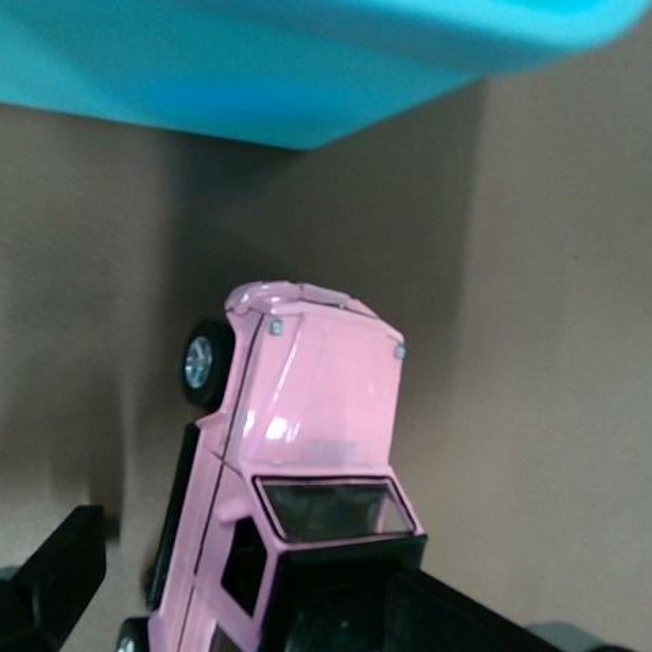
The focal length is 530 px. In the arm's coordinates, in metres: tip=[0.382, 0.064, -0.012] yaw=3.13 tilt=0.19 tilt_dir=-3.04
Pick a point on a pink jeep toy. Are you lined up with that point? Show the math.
Pink jeep toy: pixel (290, 529)
Going straight down, the gripper lands at: (262, 517)
Gap right in the picture: about -0.001 m
Gap up in the picture: about 0.025 m, ignoring height (the point only appears below the landing spot because of the viewpoint)
Picture right, in the arm's axes = (cos(yaw), sin(yaw)) = (cos(3.13), sin(3.13)) = (-1.000, 0.012)
Picture up, in the arm's axes = (-sin(yaw), cos(yaw)) = (-0.012, -1.000)
Move = gap right * picture right + gap up * picture up = -0.001 * (-1.000, 0.012) + 0.025 * (-0.012, -1.000) = (0.001, -0.025) m
Goal = tip + move = (0.382, 0.064) + (0.001, -0.025) = (0.383, 0.039) m
Length of the move = sqrt(0.001^2 + (-0.025)^2) = 0.025 m
Lined up (within 0.02 m)? 0.025 >= 0.02, so no
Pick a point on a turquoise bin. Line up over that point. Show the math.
Turquoise bin: pixel (290, 74)
Going straight down, the gripper lands at: (262, 517)
Gap right in the picture: about -0.001 m
Gap up in the picture: about 0.109 m
Picture right, in the arm's axes = (cos(yaw), sin(yaw)) = (cos(3.13), sin(3.13)) = (-1.000, 0.012)
Picture up, in the arm's axes = (-sin(yaw), cos(yaw)) = (-0.012, -1.000)
Move = gap right * picture right + gap up * picture up = -0.001 * (-1.000, 0.012) + 0.109 * (-0.012, -1.000) = (0.000, -0.109) m
Goal = tip + move = (0.382, 0.064) + (0.000, -0.109) = (0.382, -0.045) m
Length of the move = sqrt(0.000^2 + (-0.109)^2) = 0.109 m
Lined up already (within 0.02 m)? 0.109 >= 0.02, so no
